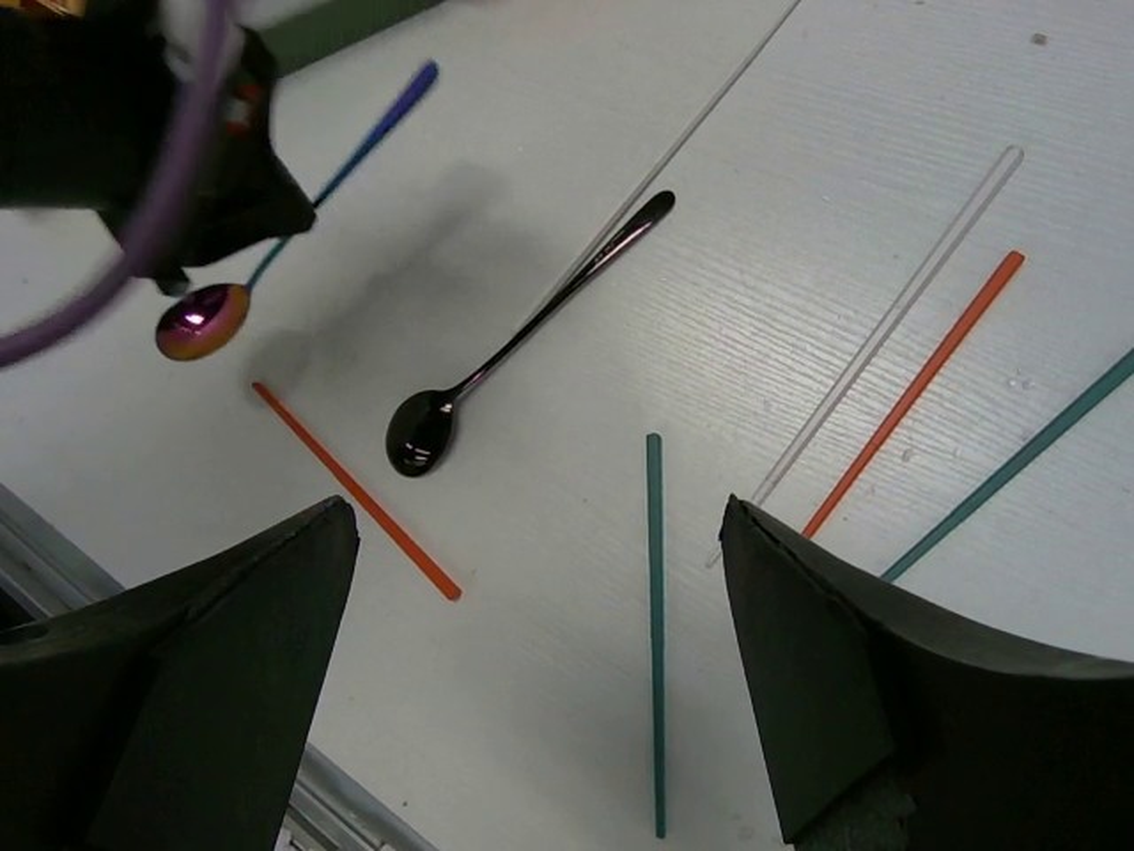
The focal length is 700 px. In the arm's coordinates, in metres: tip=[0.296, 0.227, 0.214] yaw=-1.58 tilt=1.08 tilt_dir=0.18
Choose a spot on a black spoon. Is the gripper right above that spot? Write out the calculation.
Black spoon: at (419, 435)
Where the gripper would land: (688, 535)
Gap right in the image ≈ -0.142 m
Gap up in the image ≈ 0.053 m
Image right, in the arm's axes = (cos(yaw), sin(yaw)) = (cos(-1.58), sin(-1.58)) = (-0.009, -1.000)
Image up, in the arm's axes = (-sin(yaw), cos(yaw)) = (1.000, -0.009)
Move = gap right × image right + gap up × image up = -0.142 × (-0.009, -1.000) + 0.053 × (1.000, -0.009) = (0.054, 0.142) m
New position = tip + move = (0.296, 0.227) + (0.054, 0.142) = (0.350, 0.369) m
Length of the move = √(0.054² + 0.142²) = 0.152 m
Lined up (within 0.02 m)? 0.152 ≥ 0.02, so no
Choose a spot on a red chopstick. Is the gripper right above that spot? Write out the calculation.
Red chopstick: at (419, 557)
Where the gripper would land: (688, 535)
Gap right in the image ≈ -0.146 m
Gap up in the image ≈ -0.012 m
Image right, in the arm's axes = (cos(yaw), sin(yaw)) = (cos(-1.58), sin(-1.58)) = (-0.009, -1.000)
Image up, in the arm's axes = (-sin(yaw), cos(yaw)) = (1.000, -0.009)
Move = gap right × image right + gap up × image up = -0.146 × (-0.009, -1.000) + (-0.012) × (1.000, -0.009) = (-0.011, 0.146) m
New position = tip + move = (0.296, 0.227) + (-0.011, 0.146) = (0.285, 0.373) m
Length of the move = √((-0.011)² + 0.146²) = 0.146 m
Lined up (within 0.02 m)? 0.146 ≥ 0.02, so no
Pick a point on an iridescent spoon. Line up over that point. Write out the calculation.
Iridescent spoon: at (209, 314)
Where the gripper would land: (688, 535)
Gap right in the image ≈ -0.224 m
Gap up in the image ≈ 0.107 m
Image right, in the arm's axes = (cos(yaw), sin(yaw)) = (cos(-1.58), sin(-1.58)) = (-0.009, -1.000)
Image up, in the arm's axes = (-sin(yaw), cos(yaw)) = (1.000, -0.009)
Move = gap right × image right + gap up × image up = -0.224 × (-0.009, -1.000) + 0.107 × (1.000, -0.009) = (0.109, 0.223) m
New position = tip + move = (0.296, 0.227) + (0.109, 0.223) = (0.405, 0.450) m
Length of the move = √(0.109² + 0.223²) = 0.248 m
Lined up before moving (within 0.02 m)? 0.248 ≥ 0.02, so no
